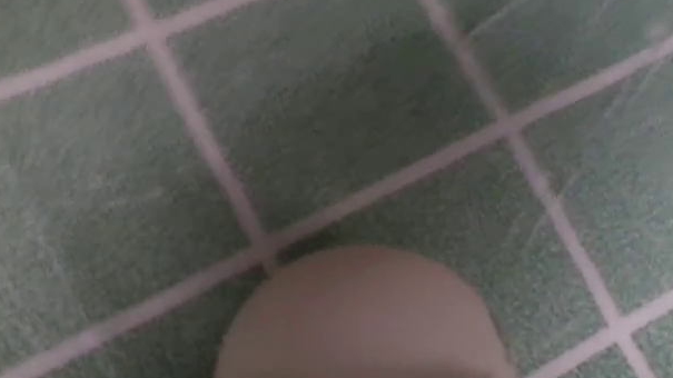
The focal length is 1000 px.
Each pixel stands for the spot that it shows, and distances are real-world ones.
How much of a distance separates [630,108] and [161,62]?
0.08 metres

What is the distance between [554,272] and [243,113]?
59mm

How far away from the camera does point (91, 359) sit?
14.6cm

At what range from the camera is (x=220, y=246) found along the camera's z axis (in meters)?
0.16

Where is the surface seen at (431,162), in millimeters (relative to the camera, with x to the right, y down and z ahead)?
(16, -4, 169)

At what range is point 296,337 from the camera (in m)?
0.12

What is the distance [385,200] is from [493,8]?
4.4cm

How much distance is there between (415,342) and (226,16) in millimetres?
75

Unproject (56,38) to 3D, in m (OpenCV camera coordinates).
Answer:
(-0.044, -0.024, 0.160)

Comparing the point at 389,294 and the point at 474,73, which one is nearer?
the point at 389,294

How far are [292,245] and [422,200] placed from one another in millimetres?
24

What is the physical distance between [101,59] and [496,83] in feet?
0.22

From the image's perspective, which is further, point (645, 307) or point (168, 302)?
point (645, 307)

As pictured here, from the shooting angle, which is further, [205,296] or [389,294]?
[205,296]

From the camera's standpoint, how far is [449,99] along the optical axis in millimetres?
174

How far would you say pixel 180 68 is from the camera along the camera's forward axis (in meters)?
0.16

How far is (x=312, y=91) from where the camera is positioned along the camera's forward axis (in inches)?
6.61

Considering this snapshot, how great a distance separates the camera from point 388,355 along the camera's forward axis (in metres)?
0.12

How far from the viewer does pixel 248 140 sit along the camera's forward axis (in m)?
0.16

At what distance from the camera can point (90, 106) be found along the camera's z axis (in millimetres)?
158

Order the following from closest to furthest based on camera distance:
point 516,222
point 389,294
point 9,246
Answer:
point 389,294, point 9,246, point 516,222

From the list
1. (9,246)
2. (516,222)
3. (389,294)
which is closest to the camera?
(389,294)

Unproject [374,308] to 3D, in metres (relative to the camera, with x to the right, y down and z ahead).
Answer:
(0.005, 0.014, 0.119)
